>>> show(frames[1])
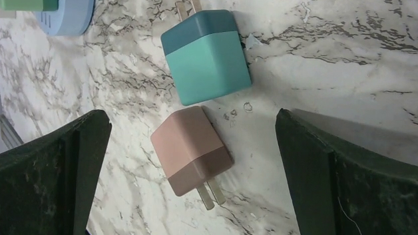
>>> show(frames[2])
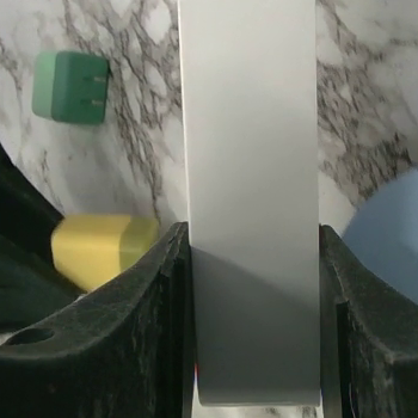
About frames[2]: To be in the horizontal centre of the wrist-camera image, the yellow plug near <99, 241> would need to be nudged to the right.
